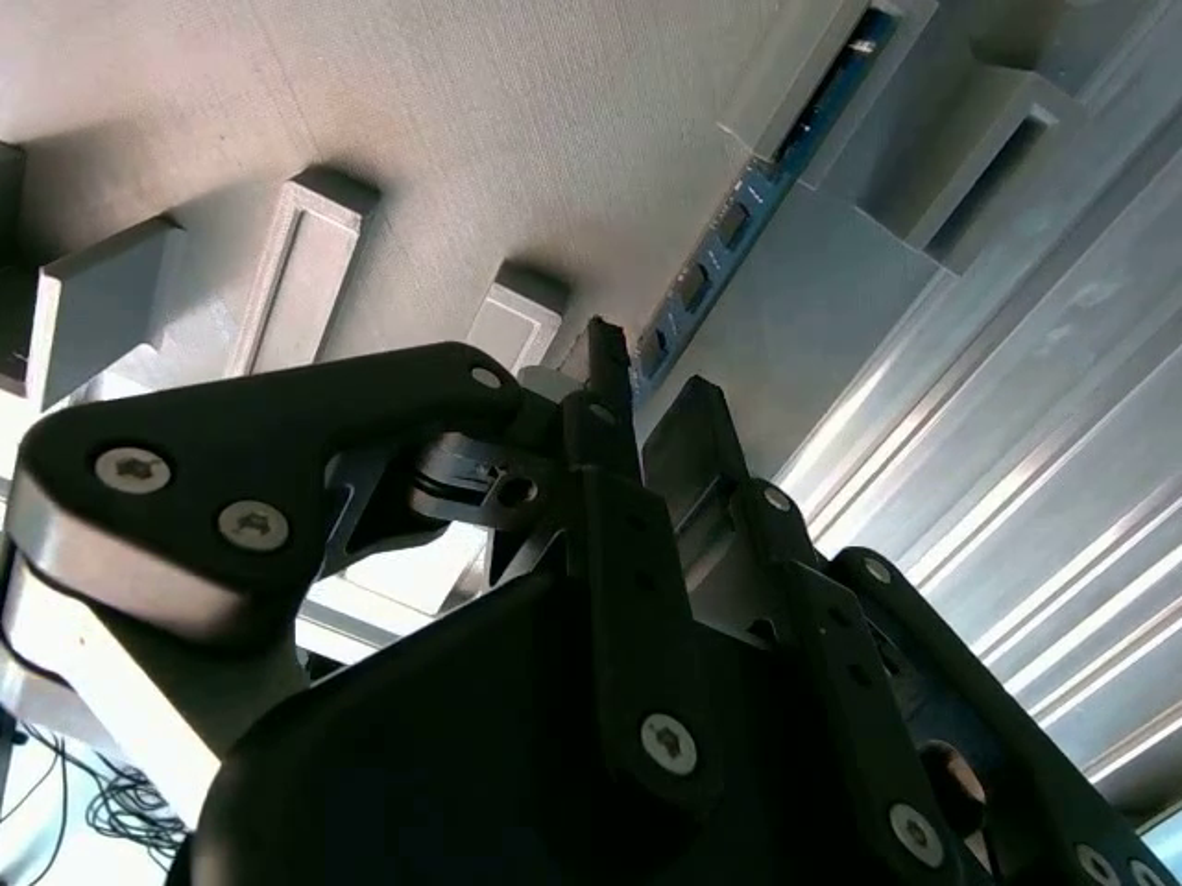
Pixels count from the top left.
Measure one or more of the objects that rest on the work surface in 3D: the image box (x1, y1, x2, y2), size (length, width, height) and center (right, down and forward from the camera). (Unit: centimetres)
gray plastic block: [862, 63, 1082, 273]; [3.4, 1.6, 2.6]; [7.4, -5.7, 14.5] cm
gray plastic block: [26, 218, 183, 410]; [3.0, 0.8, 4.0]; [-10.4, -3.0, 15.6] cm

